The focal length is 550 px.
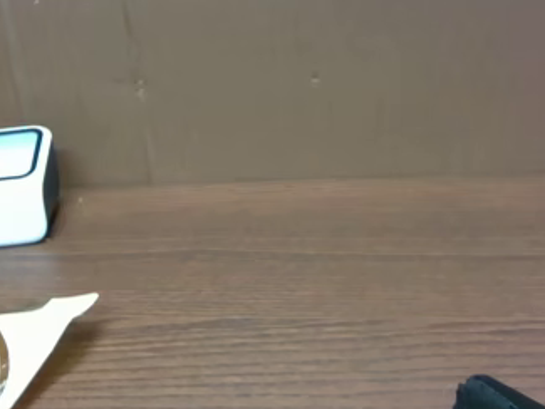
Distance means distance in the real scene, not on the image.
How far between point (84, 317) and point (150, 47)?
30.3cm

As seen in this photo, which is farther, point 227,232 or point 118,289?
point 227,232

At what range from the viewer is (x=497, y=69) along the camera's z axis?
569 millimetres

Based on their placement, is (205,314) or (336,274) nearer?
(205,314)

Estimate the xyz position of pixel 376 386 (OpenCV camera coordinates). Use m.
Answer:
(0.062, 0.112, 0.346)

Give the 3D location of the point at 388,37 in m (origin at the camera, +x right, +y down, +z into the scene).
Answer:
(0.113, -0.165, 0.558)

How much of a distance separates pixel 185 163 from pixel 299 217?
15.9cm

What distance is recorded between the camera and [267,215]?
1.820 feet

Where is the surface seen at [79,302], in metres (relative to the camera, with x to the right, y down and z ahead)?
(-0.136, 0.070, 0.371)

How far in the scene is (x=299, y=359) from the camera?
36.7cm

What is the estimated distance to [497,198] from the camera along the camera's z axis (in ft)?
1.87

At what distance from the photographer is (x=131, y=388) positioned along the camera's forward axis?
344 mm

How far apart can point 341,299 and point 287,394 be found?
10.6 cm

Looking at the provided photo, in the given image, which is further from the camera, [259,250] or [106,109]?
[106,109]

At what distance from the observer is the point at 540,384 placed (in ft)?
1.13

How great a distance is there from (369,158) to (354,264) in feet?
0.59

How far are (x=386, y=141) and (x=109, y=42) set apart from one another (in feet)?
1.04

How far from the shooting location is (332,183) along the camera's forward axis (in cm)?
61.5

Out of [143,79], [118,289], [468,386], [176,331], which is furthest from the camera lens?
[143,79]

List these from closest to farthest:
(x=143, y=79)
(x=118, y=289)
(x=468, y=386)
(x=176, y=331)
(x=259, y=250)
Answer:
(x=468, y=386), (x=176, y=331), (x=118, y=289), (x=259, y=250), (x=143, y=79)

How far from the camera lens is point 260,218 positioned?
54.8cm

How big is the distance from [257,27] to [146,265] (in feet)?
0.88

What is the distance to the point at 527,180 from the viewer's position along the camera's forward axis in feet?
1.98
